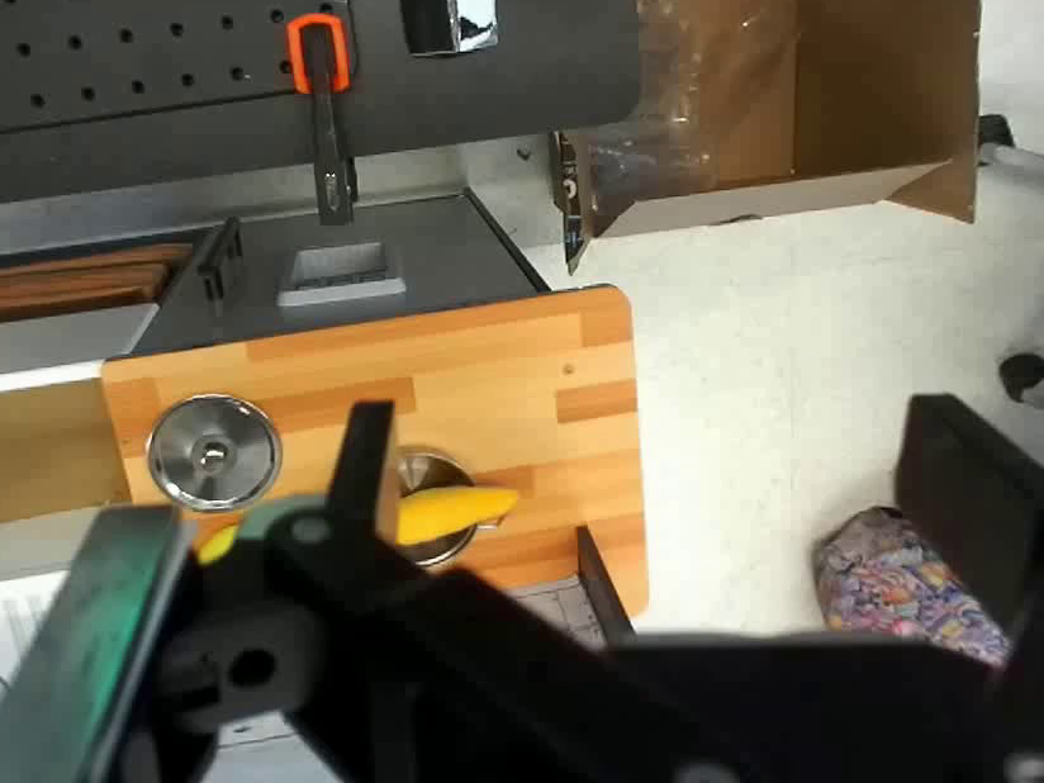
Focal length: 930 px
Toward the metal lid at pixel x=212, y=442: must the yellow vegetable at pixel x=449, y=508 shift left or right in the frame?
left
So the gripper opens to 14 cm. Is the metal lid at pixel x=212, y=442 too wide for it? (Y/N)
N
